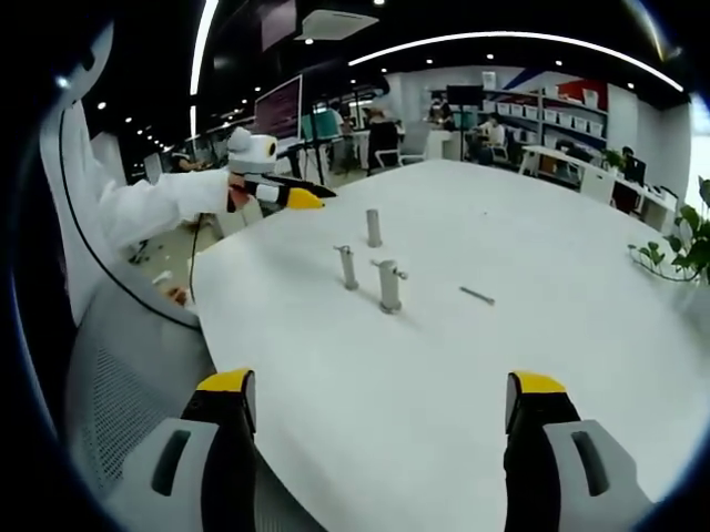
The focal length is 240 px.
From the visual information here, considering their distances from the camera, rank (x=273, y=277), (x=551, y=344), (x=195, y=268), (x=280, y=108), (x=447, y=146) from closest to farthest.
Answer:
1. (x=551, y=344)
2. (x=273, y=277)
3. (x=195, y=268)
4. (x=280, y=108)
5. (x=447, y=146)

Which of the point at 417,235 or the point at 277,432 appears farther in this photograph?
the point at 417,235

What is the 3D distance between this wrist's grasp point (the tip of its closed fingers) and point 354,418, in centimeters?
9.1

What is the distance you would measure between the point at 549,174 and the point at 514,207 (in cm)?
435.4

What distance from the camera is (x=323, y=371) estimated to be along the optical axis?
0.734 ft

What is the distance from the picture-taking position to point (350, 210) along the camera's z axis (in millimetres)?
577

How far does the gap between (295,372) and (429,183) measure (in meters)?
0.688

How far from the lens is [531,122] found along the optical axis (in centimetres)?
313.1

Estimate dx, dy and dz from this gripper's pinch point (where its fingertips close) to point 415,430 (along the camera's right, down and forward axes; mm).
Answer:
(34, 74, 40)

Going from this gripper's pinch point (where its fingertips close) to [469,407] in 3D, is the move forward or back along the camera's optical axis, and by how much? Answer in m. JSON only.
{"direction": "forward", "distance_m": 0.049}

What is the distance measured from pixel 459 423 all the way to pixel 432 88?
19.734 feet

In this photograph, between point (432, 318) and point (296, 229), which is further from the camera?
point (296, 229)

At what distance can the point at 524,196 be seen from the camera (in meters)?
0.599

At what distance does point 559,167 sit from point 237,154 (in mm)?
4875

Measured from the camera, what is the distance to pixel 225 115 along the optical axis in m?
3.515

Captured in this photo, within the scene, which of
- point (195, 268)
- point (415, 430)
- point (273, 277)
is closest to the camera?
point (415, 430)

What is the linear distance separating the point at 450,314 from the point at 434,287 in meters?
0.052

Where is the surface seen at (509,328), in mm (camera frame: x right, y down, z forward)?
(163, 67, 237)

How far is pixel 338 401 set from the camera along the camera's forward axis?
195 mm

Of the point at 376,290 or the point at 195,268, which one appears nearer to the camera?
the point at 376,290

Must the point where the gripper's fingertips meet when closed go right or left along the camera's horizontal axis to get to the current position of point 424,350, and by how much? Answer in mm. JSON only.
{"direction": "right", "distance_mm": 52}

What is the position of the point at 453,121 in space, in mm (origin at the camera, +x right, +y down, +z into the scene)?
(1373, -2518, 3192)

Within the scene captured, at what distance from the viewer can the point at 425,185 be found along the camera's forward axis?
0.697 m

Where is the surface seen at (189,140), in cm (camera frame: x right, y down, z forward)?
(-378.1, -273.8, 321.0)

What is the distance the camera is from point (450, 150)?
131.07 inches

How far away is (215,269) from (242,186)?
209mm

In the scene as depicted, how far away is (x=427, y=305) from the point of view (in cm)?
28.7
